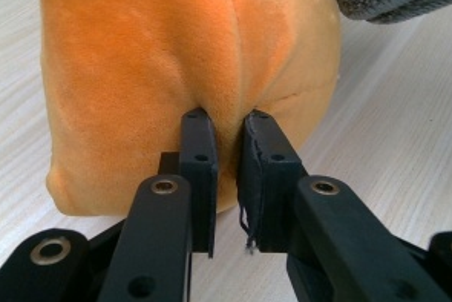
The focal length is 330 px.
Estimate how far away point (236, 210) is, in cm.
16.9
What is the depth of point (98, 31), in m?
0.106
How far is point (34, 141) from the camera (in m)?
0.195
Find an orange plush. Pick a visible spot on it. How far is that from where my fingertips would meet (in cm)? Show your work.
Where the fingertips would meet: at (224, 141), depth ≈ 11.4 cm
Orange plush: at (190, 20), depth ≈ 10.3 cm
Forward = object depth - fingertip depth = 10.3 - 11.4 = -1.1 cm
Right of the fingertips ≈ -1.1 cm
Down from the fingertips ≈ -3.8 cm
Total distance = √(forward² + right² + down²) = √((-1.1)² + (-1.1)² + (-3.8)²) = 4.1 cm
